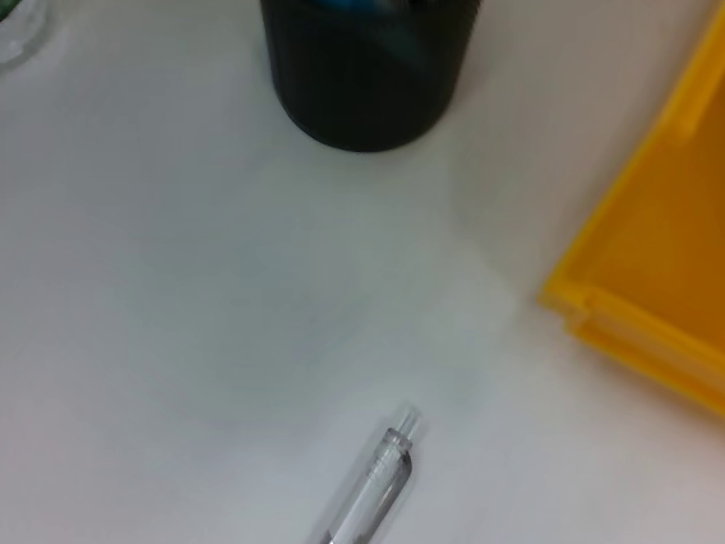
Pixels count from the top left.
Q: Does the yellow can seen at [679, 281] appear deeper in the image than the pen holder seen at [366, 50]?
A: yep
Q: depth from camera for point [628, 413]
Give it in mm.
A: 296 millimetres
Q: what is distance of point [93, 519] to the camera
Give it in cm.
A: 28.2 centimetres
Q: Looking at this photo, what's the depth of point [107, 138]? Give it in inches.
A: 12.6 inches
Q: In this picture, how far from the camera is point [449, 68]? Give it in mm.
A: 282 millimetres
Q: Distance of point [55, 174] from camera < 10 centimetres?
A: nope
